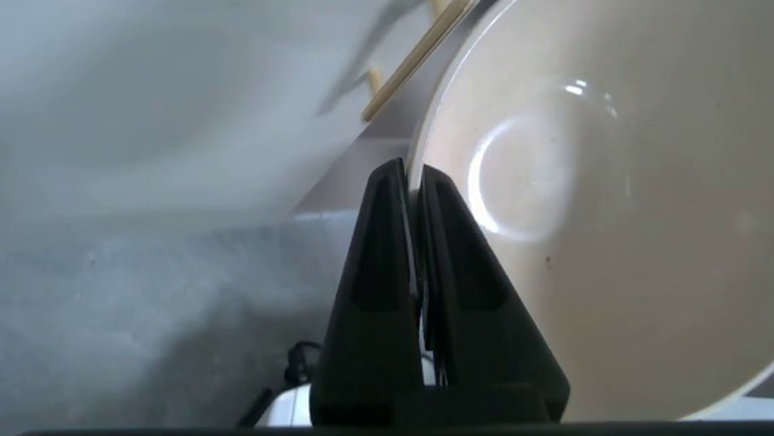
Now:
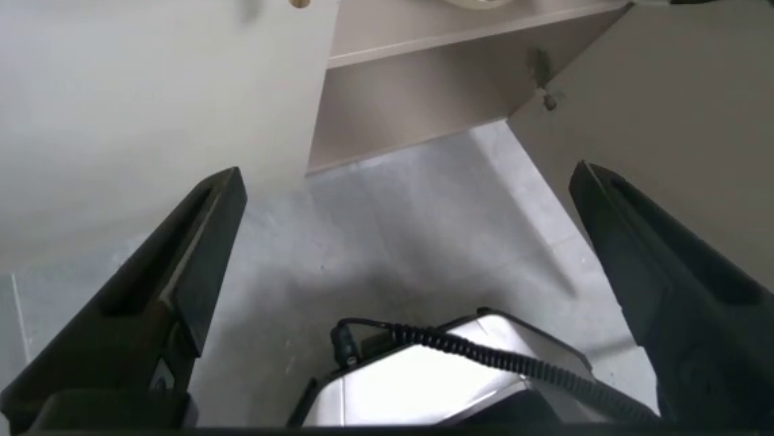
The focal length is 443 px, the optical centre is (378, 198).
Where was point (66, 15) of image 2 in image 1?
[222, 96]
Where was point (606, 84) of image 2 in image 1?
hidden
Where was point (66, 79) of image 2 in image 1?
[189, 127]
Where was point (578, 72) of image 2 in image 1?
hidden
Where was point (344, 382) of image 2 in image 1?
[296, 393]
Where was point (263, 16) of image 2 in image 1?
[329, 115]
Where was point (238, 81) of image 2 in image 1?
[289, 147]
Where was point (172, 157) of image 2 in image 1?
[207, 186]
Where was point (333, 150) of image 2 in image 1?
[314, 200]
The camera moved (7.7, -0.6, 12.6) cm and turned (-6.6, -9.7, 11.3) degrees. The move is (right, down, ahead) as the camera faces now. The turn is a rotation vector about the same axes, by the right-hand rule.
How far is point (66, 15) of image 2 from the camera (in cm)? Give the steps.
In image 1: (222, 96)
Lens distortion: small
Corrected for the turn = (222, 96) rotated by (6.6, 9.7, -11.3) degrees = (277, 72)
Disparity in x = 277 - 66 = 211 px
Pixels from centre = 277 - 378 = -101 px
Depth = (focal length * move right - pixels from centre * move ahead) / disparity = (443 * 7.7 - (-101) * 12.6) / 211 = (3411.1 - (-1272.6)) / 211 = 4683.7 / 211 = 22.2 cm
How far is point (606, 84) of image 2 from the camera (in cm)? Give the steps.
In image 1: hidden, so can't triangulate
Estimated depth: about 55.5 cm
